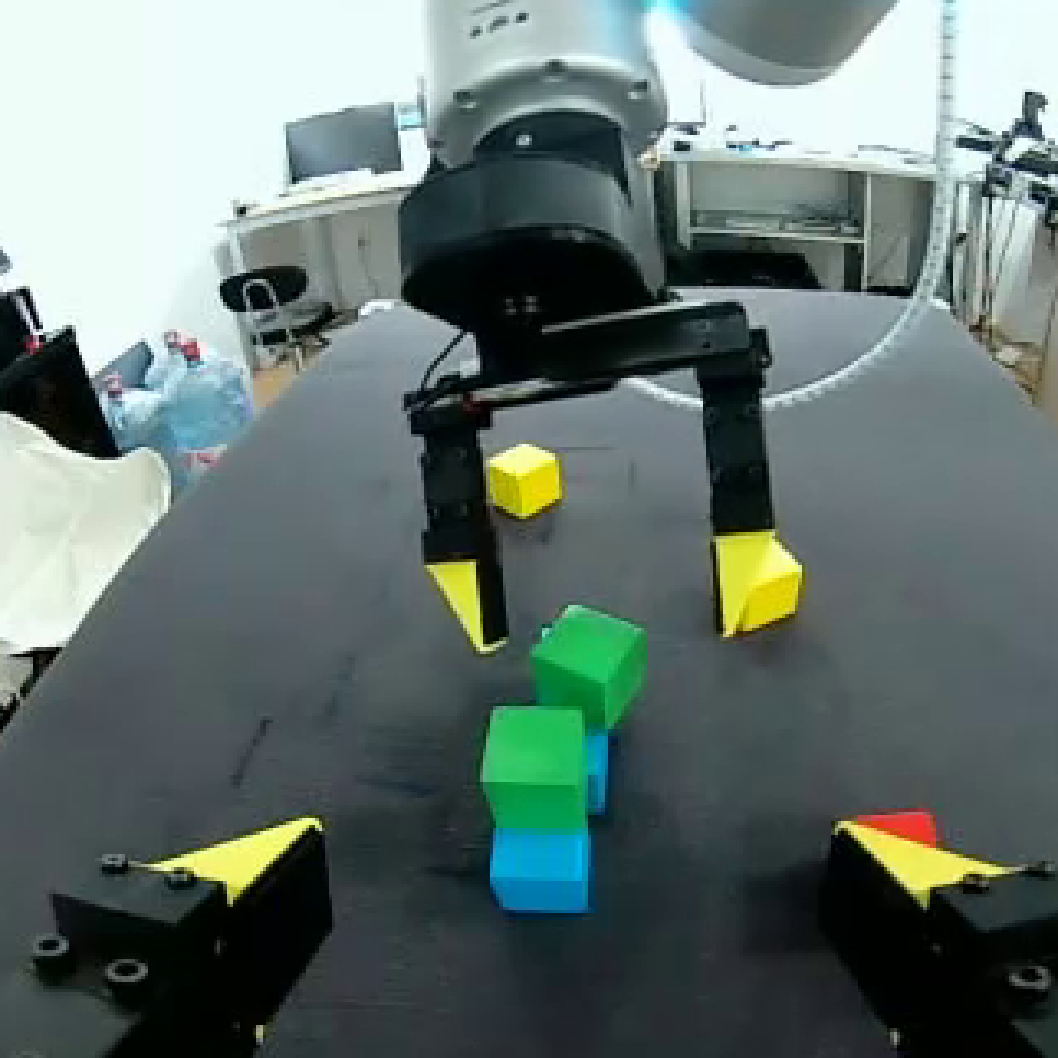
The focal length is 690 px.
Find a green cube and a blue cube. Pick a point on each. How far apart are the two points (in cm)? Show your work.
Green cube: pixel (537, 744), depth ≈ 21.6 cm
Blue cube: pixel (537, 869), depth ≈ 21.0 cm
Gap in the image plane ≈ 4.1 cm
Depth gap = 21.6 − 21.0 = 0.6 cm
Total distance = √(gap in the image plane² + depth gap²) = √(4.1² + 0.6²) = 4.1 cm
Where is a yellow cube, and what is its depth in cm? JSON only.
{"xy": [524, 474], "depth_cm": 39.4}
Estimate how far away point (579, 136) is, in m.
0.211
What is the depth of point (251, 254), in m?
2.572
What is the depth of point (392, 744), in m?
0.292
